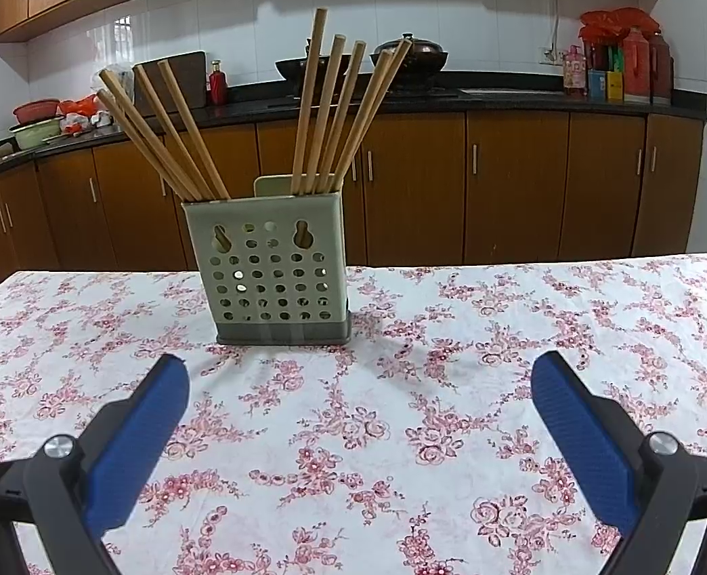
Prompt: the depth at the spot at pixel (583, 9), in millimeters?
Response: 1515 mm

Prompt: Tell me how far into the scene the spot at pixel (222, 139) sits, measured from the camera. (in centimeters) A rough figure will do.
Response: 140 cm

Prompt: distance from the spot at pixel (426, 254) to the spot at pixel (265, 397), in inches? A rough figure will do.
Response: 53 in

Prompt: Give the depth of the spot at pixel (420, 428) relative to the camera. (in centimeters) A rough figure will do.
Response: 28 cm

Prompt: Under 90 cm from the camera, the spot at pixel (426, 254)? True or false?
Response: False

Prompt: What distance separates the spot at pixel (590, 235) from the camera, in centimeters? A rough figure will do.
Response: 152 cm

